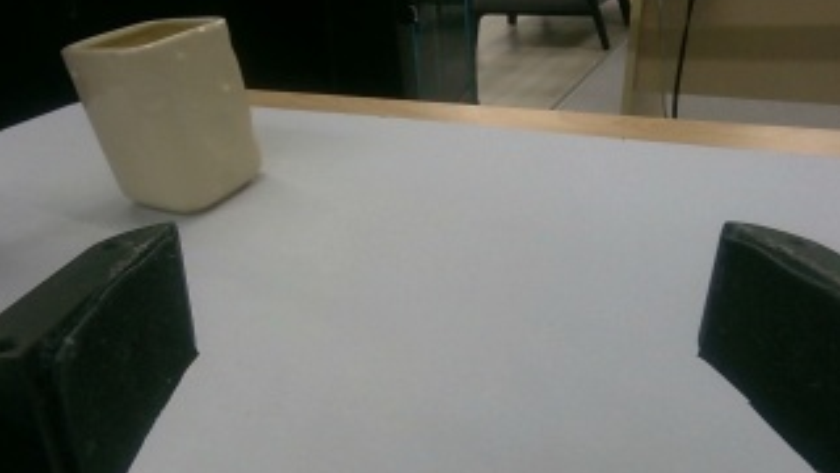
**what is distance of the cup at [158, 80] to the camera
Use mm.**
Roughly 328 mm from the viewpoint.

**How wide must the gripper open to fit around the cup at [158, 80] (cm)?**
I'd say 9.7 cm.

